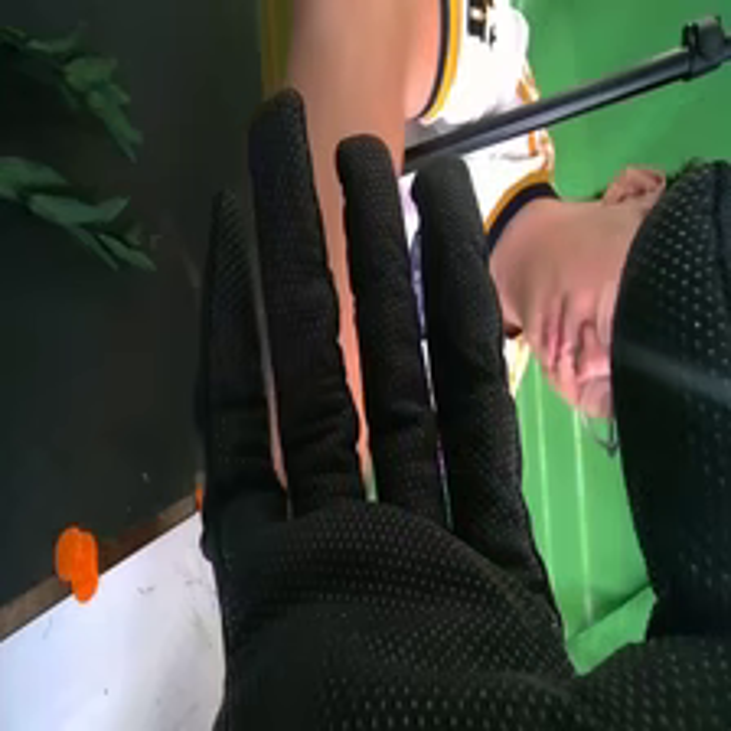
Along the camera's viewing axis, the spot at pixel 119,699 is eighteen centimetres out.
Along the camera's viewing axis, the pole located at 618,89 is forty-two centimetres out.
From the viewpoint of this photo, the spot at pixel 57,451 is sixteen centimetres away.
In this image, the depth of the spot at pixel 151,403 is roughly twenty-one centimetres.
Going straight from the pole located at 618,89 to the spot at pixel 109,598 covers fifty-four centimetres.
